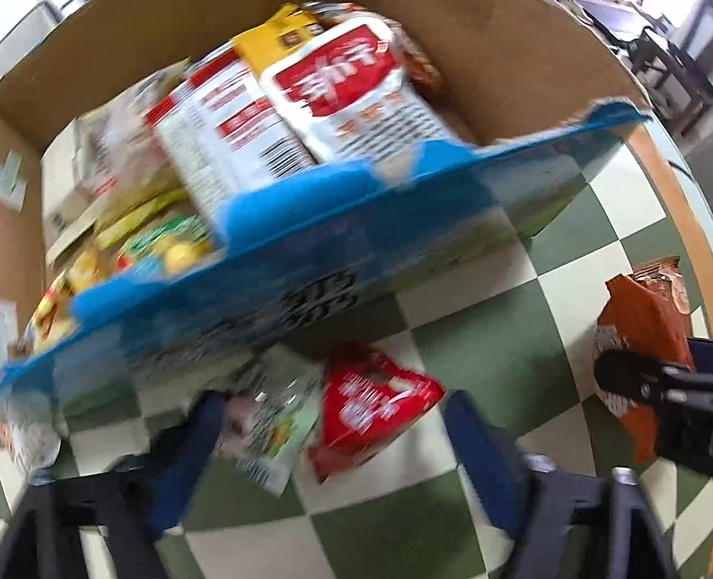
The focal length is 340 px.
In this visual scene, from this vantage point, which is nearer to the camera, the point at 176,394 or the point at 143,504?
the point at 143,504

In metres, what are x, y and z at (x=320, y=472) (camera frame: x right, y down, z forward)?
(-0.018, 0.097, 0.160)

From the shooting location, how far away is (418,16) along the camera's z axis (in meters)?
0.14

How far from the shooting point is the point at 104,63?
0.16 meters

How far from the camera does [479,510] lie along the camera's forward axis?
156 millimetres

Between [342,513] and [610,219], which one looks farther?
[610,219]

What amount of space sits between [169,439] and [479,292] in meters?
0.17

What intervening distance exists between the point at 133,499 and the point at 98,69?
11.30 inches

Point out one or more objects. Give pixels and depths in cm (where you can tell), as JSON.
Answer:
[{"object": "pale green-and-white snack packet", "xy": [275, 423], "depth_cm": 16.9}, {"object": "yellow packet", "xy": [286, 34]}, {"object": "cardboard box", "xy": [440, 37], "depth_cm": 13.7}, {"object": "red snack pouch", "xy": [374, 407]}]

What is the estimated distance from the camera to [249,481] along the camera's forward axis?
0.17m

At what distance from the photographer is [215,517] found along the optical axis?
15.8cm

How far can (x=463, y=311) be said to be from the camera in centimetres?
18.6

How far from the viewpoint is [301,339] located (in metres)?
0.18

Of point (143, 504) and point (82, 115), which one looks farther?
point (82, 115)

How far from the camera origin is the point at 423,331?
0.603 ft

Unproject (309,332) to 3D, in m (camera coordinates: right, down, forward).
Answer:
(-0.025, 0.023, 0.183)

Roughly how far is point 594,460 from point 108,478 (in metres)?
0.25

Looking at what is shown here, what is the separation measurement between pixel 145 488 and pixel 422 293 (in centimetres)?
16.3
